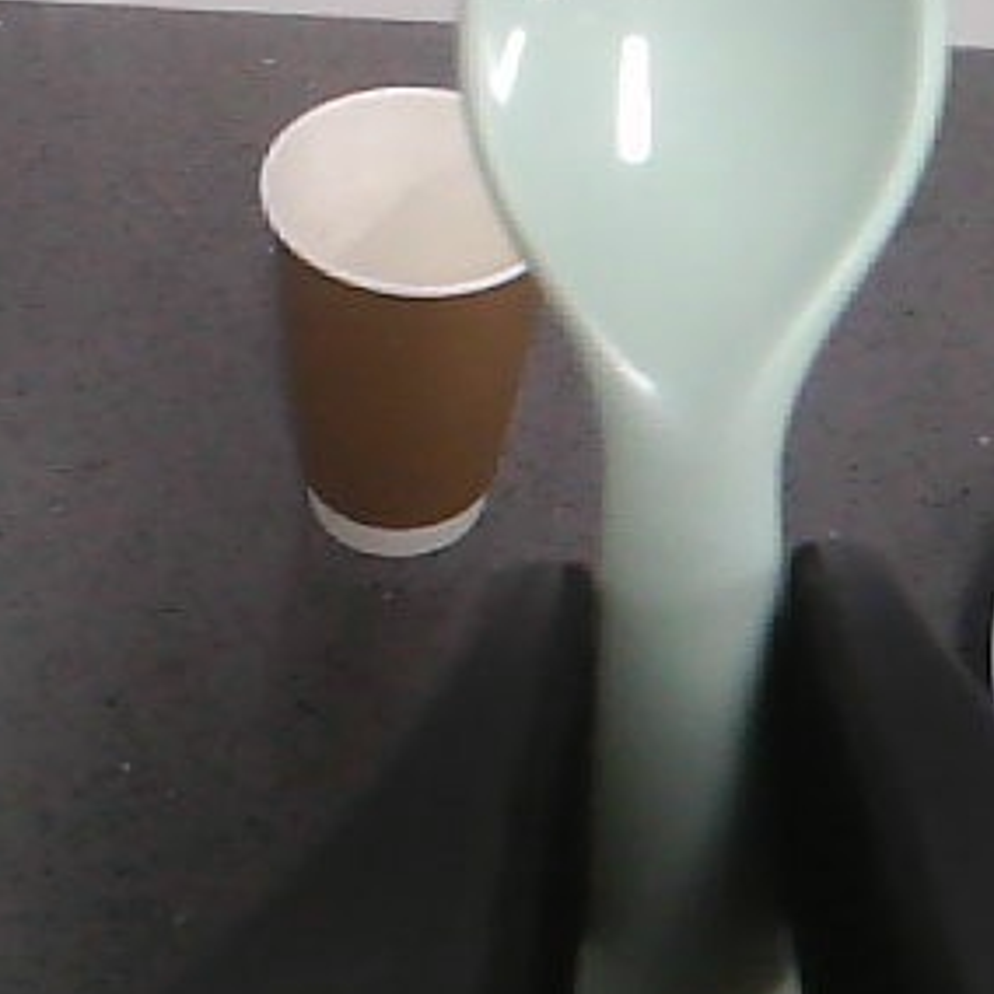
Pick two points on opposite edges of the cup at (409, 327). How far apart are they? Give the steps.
Real size ≈ 14.4 cm
Edge pixels: (375, 93), (442, 547)
Size in the image = sqrt((442 - 375)^2 + (547 - 93)^2) = 459 px
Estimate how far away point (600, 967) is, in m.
0.110
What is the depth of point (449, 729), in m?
0.093
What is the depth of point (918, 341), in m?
0.665
